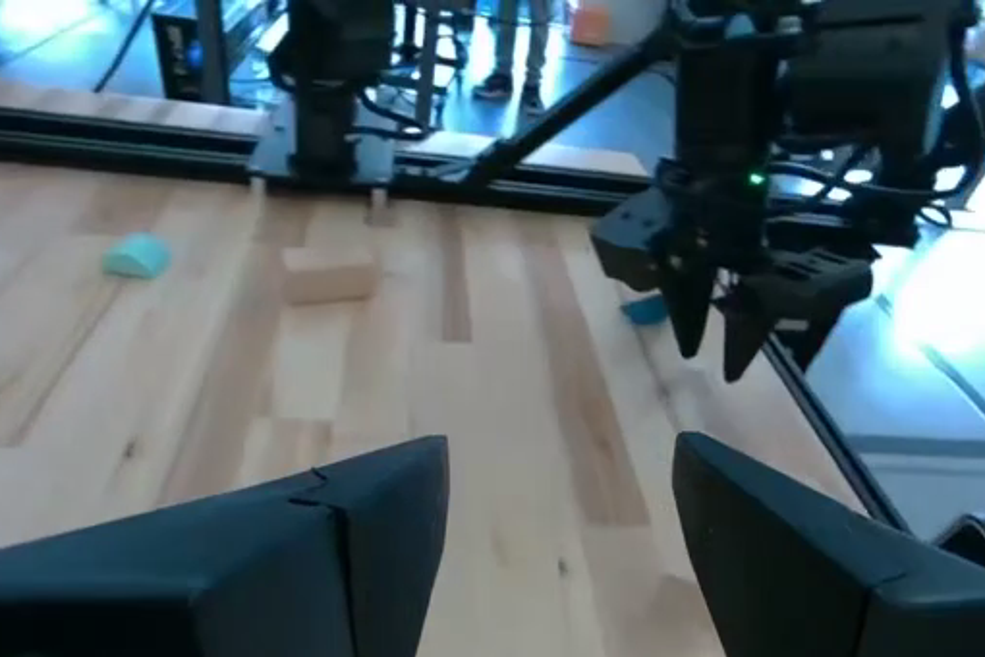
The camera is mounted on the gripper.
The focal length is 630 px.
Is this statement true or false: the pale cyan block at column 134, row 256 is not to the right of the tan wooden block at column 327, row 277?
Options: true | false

true

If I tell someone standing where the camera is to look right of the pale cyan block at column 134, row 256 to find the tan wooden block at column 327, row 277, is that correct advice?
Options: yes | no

yes

